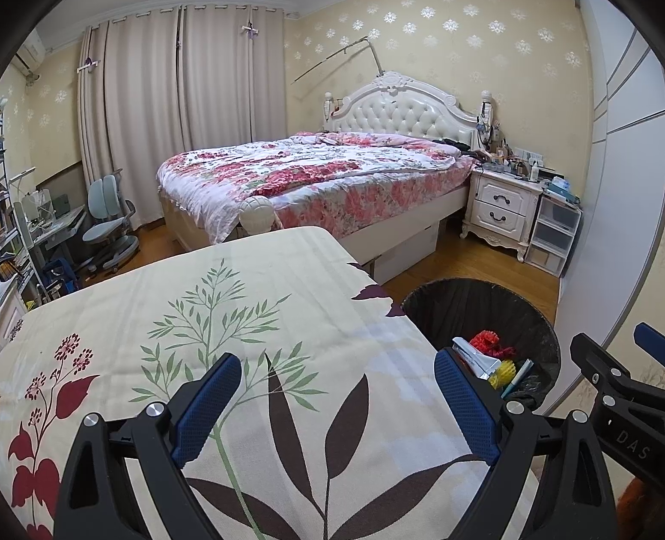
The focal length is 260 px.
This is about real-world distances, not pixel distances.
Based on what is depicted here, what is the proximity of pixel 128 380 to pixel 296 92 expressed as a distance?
367.9cm

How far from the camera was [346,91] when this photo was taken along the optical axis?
8.161 feet

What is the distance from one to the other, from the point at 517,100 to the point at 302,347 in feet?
7.716

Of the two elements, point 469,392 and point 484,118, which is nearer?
point 469,392

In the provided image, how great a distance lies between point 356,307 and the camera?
0.284m

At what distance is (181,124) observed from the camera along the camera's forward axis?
2.133m

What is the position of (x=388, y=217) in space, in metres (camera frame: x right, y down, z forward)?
(0.236, -0.225, 1.090)

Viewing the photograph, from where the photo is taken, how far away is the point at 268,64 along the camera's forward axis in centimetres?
244.2

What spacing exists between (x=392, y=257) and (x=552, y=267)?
49.30 inches

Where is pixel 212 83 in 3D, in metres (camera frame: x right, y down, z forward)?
(-1.318, -2.083, 2.133)

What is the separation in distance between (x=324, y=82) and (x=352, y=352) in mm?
3364

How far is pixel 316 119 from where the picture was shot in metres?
2.949

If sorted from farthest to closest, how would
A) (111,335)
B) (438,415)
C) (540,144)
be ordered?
(540,144)
(111,335)
(438,415)

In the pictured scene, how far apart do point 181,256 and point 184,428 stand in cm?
40.8

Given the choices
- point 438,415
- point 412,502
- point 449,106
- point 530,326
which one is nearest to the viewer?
point 412,502

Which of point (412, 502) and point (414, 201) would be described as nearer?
point (412, 502)

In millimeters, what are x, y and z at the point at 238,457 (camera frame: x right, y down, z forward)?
(-67, 131, 142)

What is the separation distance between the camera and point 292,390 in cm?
19.5

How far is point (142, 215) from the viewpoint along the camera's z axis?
2.252 m

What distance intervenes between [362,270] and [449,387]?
0.873 ft

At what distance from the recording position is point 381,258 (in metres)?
1.267

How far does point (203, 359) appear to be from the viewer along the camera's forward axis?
0.218 m
